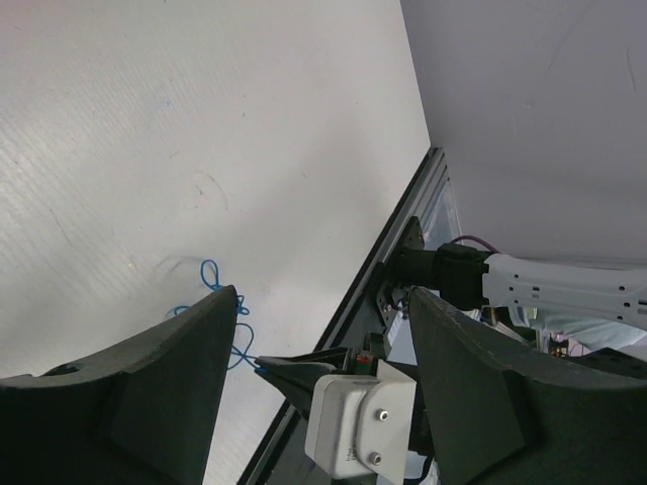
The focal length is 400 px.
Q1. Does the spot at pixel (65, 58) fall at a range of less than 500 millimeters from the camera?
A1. Yes

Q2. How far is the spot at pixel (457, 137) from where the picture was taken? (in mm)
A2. 779 millimeters

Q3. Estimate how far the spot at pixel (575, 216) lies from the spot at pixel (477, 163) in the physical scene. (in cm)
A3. 22.2 centimeters

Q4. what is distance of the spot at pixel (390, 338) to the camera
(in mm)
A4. 630 millimeters

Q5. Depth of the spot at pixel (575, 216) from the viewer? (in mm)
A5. 784 millimeters

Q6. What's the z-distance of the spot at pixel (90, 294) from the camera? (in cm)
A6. 24.9 centimeters

